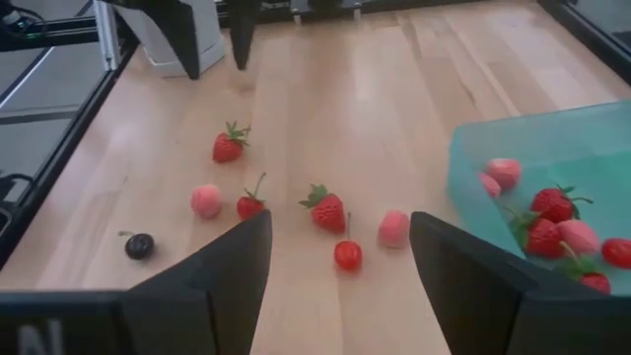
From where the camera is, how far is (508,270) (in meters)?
0.064

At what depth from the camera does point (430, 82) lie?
1.437 feet

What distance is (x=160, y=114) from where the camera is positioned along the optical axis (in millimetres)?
449

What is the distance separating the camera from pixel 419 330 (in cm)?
24.6

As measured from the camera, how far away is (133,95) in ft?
1.600

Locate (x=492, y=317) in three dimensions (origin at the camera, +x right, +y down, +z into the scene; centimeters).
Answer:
(3.7, 2.9, 6.5)

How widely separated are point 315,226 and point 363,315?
9.3 cm

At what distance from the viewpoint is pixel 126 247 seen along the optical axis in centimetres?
29.7

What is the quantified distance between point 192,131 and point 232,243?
0.376m

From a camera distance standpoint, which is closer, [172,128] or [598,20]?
[172,128]

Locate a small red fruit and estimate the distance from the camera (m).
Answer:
[346,254], 0.272 m

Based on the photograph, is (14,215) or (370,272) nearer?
(370,272)

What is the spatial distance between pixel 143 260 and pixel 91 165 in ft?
0.581

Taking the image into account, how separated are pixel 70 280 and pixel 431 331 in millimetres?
327

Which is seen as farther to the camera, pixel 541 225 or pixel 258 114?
pixel 258 114

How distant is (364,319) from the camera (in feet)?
0.836

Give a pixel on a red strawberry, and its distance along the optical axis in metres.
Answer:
(328,210), 0.294 metres

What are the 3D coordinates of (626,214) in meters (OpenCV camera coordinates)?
(0.286, 0.034, 0.290)

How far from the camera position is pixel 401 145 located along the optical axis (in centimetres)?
37.0
